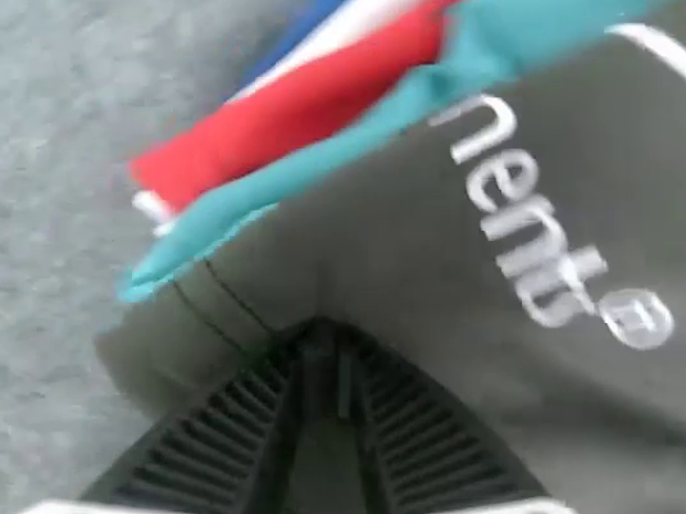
(1) which one is more distant the point at (x=83, y=260) or the point at (x=398, y=178)
Tell me briefly.
Solution: I'd go with the point at (x=83, y=260).
(2) Distance of the point at (x=103, y=404) from the lens? Tell me briefly.
Solution: Depth: 19.7 centimetres.
(3) Which one is closer up, the point at (x=286, y=232) or the point at (x=66, y=133)? Tell me briefly.
Solution: That's the point at (x=286, y=232).
